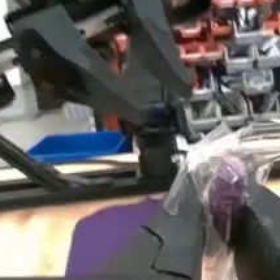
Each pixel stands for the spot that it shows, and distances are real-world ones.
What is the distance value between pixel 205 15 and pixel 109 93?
12.1 centimetres

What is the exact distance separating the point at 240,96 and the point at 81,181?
5.554ft

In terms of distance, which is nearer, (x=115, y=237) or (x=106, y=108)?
(x=106, y=108)

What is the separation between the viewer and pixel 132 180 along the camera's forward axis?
0.601 metres

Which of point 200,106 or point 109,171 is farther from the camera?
point 200,106

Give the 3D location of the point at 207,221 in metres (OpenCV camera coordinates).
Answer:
(0.014, 0.017, 0.086)

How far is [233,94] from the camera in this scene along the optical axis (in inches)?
85.08

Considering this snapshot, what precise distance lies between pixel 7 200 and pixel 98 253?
0.200m

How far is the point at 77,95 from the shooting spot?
0.233 meters

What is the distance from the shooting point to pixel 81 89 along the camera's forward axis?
0.751ft

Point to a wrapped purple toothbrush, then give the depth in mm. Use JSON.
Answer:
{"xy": [224, 184], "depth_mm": 88}

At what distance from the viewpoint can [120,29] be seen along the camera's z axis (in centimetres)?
26.3

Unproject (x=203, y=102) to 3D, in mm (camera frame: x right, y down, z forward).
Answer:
(338, -199, 2177)

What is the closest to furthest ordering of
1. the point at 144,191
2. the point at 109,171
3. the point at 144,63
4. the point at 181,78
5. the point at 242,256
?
the point at 242,256 → the point at 181,78 → the point at 144,63 → the point at 144,191 → the point at 109,171

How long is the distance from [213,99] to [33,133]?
2.414 metres

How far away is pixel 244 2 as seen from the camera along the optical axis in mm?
2034

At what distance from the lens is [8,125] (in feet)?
14.973

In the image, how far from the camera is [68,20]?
0.229 m
